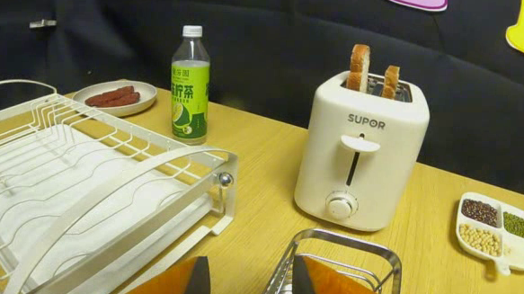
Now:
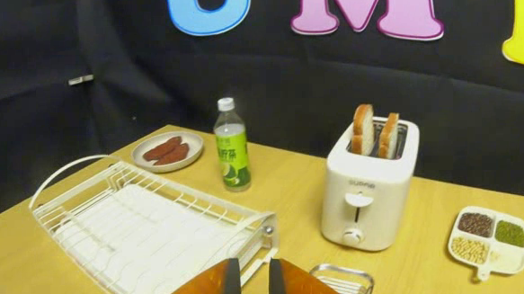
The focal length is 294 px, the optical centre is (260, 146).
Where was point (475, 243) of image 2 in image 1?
[484, 232]
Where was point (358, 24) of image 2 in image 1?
out of view
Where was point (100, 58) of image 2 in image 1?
[67, 5]
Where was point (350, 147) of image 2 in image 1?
[346, 84]
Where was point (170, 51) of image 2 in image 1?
out of view
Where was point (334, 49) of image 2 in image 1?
[325, 8]
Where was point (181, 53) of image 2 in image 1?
[154, 1]
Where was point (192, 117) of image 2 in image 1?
[151, 73]
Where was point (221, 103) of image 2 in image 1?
[187, 29]
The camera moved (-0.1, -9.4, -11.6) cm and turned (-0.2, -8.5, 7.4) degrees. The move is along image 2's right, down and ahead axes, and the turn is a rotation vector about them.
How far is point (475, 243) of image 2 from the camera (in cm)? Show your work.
In image 1: (484, 232)
Lens distortion: too large to triangulate
Depth ≈ 34.9 cm
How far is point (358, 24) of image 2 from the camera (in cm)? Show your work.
In image 1: out of view, so can't triangulate
Depth ≈ 56.6 cm
